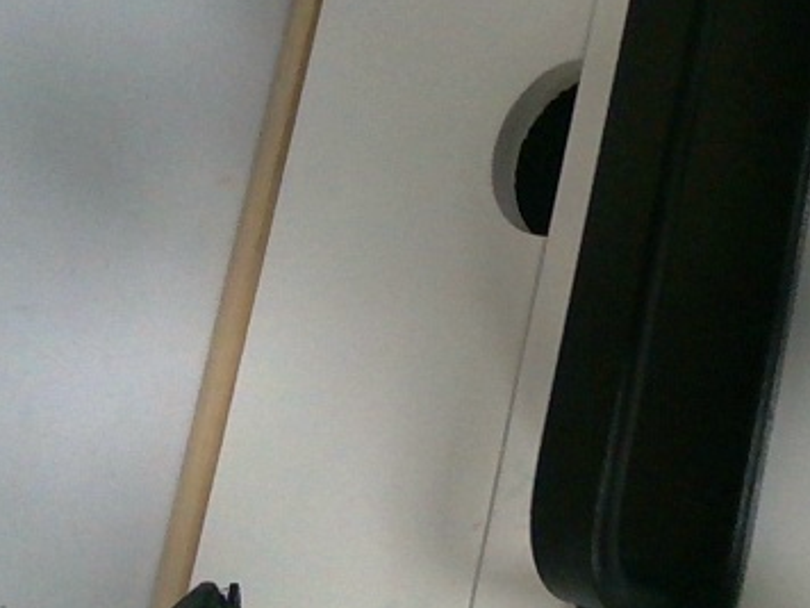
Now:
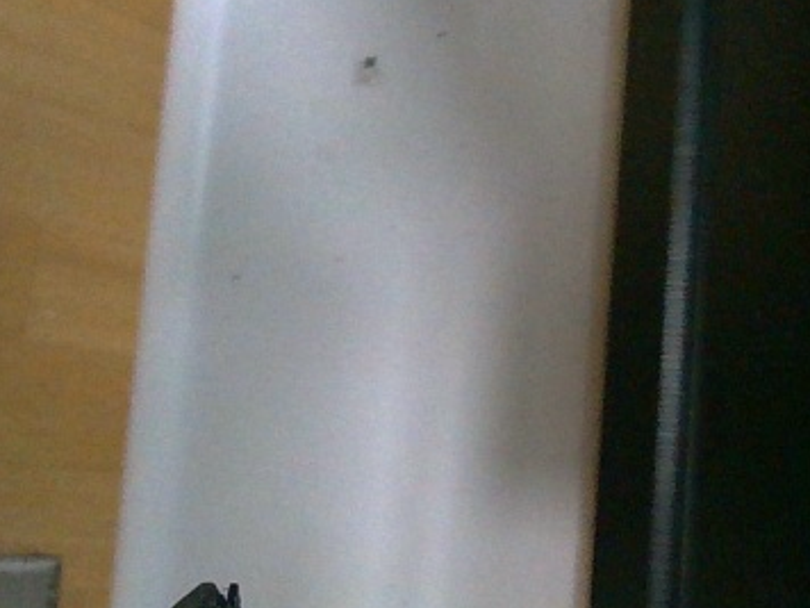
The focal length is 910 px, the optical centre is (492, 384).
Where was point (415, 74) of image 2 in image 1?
out of view
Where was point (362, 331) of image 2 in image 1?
out of view
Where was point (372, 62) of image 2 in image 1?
out of view
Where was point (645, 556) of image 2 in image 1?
moved
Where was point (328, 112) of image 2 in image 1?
out of view
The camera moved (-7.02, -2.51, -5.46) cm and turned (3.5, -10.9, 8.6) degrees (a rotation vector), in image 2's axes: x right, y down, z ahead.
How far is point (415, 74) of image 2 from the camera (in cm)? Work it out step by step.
Same point in image 1: out of view, so can't triangulate
Estimated depth ≈ 29.6 cm
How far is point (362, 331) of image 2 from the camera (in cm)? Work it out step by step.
Same point in image 1: out of view, so can't triangulate
Estimated depth ≈ 28.0 cm
